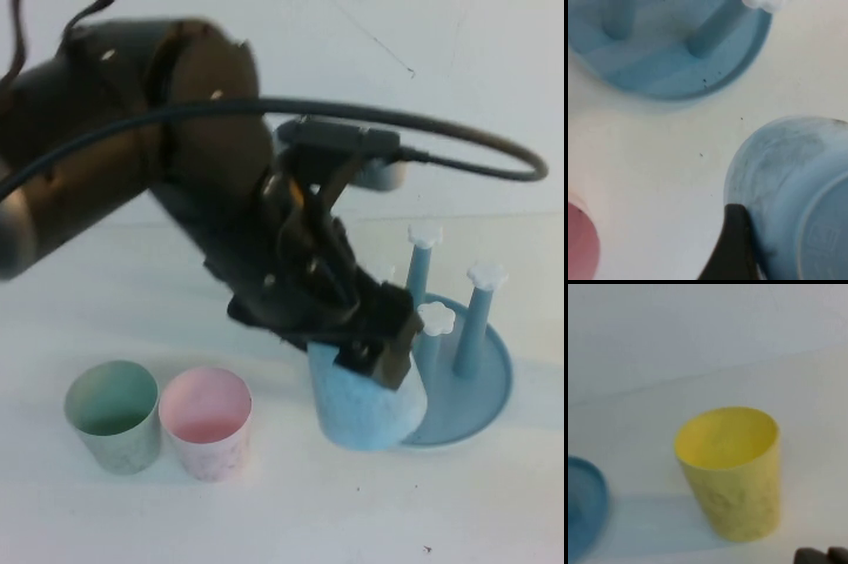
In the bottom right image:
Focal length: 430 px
- Could a parallel gripper set to 200 mm close around the yellow cup near x=732, y=471? Yes or no?
= yes
- What's the real length of the yellow cup near x=732, y=471, longest dimension, in mm?
= 105
